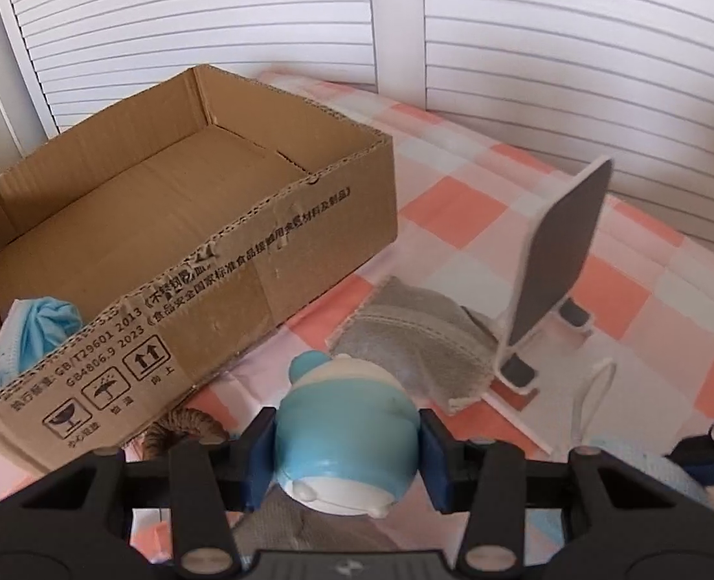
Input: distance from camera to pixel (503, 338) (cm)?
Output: 19.8
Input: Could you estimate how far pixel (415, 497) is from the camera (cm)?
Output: 19.9
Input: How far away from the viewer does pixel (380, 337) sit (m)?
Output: 0.238
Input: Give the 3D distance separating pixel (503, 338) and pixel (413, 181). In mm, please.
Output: 185
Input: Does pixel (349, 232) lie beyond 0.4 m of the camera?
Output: nope
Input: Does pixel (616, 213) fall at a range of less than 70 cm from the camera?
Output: yep
